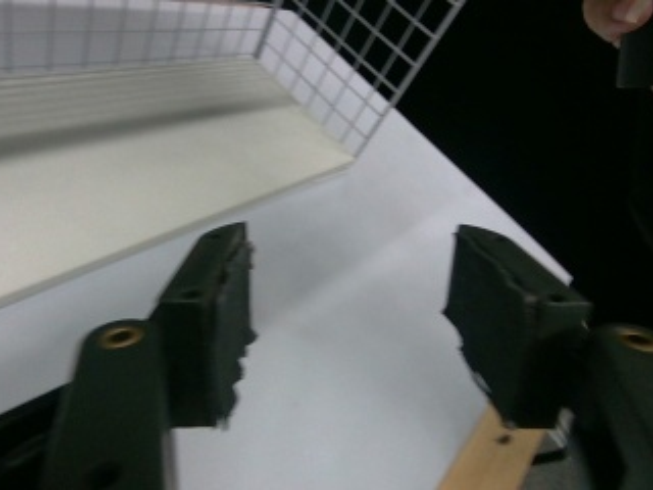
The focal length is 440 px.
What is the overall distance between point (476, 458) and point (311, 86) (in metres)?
0.35

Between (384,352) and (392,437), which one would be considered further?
(384,352)

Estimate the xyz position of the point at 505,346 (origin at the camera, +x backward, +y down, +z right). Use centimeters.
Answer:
(-8.1, 1.8, 3.2)

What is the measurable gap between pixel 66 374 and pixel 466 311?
19.7cm

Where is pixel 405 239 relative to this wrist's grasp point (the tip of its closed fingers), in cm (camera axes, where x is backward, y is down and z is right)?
(-29.2, -1.2, 6.5)

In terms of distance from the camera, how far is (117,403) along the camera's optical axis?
0.06 m

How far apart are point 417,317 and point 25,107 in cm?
31.0

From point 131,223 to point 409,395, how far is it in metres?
0.21

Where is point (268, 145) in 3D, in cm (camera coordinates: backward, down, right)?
(-37.4, -8.4, -4.9)

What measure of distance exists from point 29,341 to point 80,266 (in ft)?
0.15

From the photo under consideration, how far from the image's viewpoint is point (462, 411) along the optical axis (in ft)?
1.03

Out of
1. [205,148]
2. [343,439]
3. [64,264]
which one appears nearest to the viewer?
[64,264]

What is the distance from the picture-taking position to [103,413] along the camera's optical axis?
54mm

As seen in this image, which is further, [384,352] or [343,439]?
[384,352]

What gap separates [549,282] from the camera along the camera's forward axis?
0.08 metres

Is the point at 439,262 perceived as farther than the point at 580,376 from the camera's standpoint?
Yes

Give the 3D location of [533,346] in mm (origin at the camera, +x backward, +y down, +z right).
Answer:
(-75, 17, 35)

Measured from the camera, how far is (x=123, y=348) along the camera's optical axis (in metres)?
0.07

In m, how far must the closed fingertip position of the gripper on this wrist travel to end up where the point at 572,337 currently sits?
0.05

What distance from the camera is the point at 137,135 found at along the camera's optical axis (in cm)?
30.8

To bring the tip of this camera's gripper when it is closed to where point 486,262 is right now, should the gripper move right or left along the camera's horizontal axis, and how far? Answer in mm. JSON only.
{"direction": "right", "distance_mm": 26}

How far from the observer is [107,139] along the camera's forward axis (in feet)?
0.96

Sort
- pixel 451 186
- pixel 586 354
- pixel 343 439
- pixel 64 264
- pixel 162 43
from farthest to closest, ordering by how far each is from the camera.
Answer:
1. pixel 451 186
2. pixel 162 43
3. pixel 343 439
4. pixel 64 264
5. pixel 586 354

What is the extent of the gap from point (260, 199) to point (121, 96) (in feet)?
0.42

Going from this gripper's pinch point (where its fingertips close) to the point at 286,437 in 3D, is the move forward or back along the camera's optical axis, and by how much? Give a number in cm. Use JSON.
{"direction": "forward", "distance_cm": 12.7}

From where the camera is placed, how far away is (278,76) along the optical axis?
0.46m

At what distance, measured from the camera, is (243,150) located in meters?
0.36
